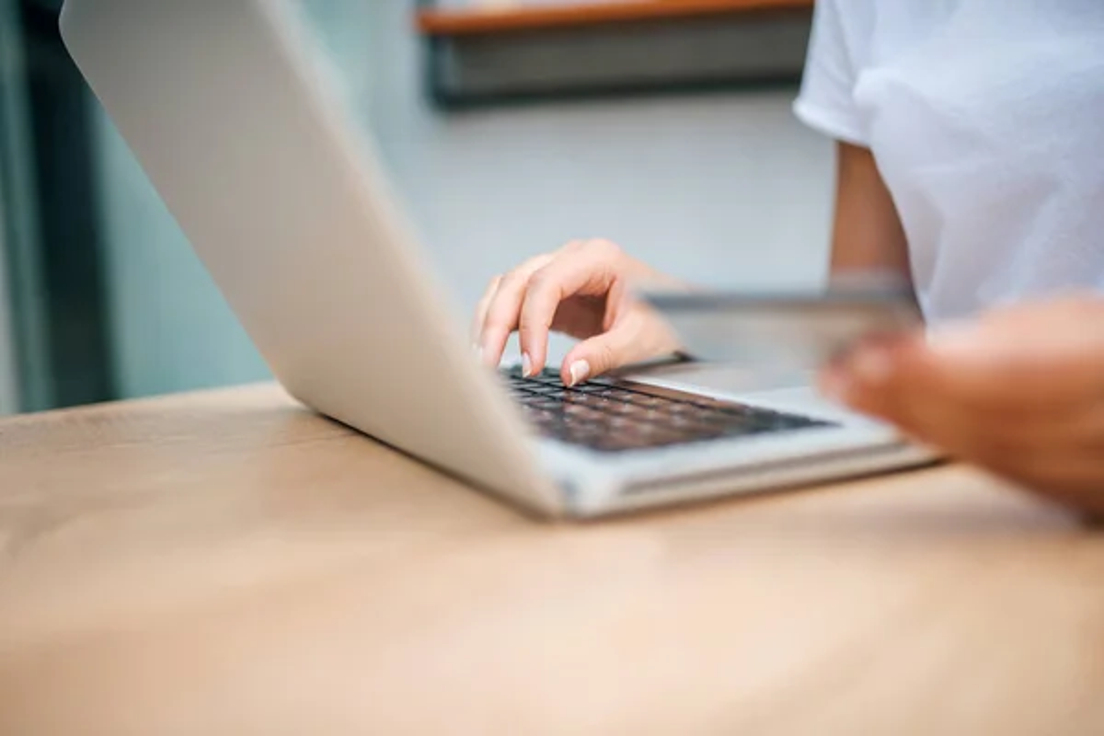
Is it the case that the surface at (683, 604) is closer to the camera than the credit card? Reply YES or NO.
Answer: YES
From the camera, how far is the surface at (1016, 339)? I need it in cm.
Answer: 35.9 cm
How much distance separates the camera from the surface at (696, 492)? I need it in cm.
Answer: 42.0 cm
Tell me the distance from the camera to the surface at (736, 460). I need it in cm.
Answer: 42.3 cm
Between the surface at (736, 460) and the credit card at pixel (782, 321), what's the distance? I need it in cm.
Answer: 4.4 cm
